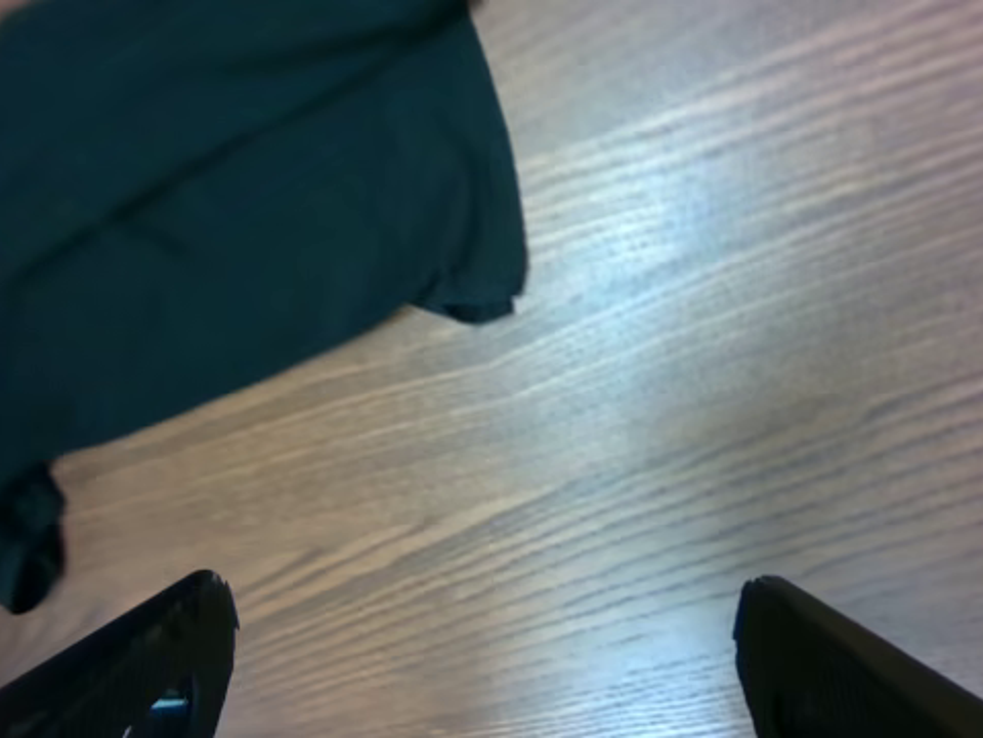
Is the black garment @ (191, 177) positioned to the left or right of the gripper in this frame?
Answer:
Left.
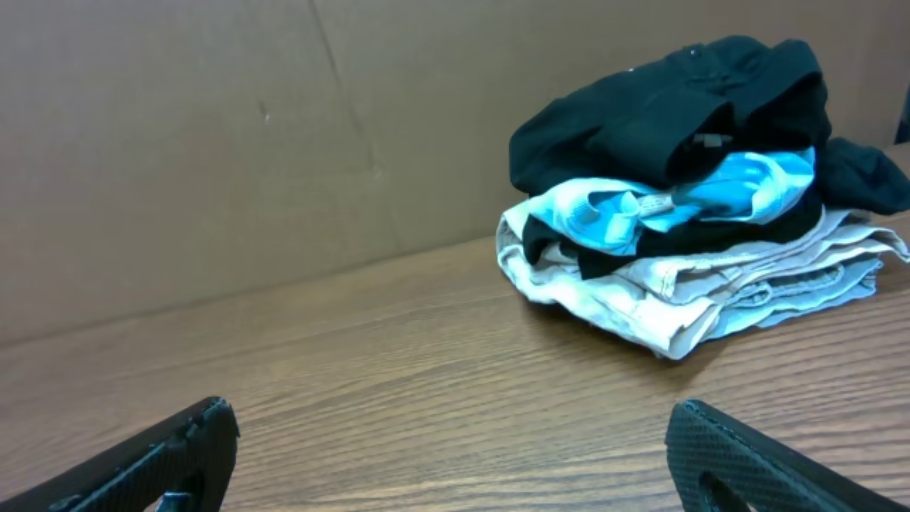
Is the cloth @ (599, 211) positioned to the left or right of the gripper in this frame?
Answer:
Right.
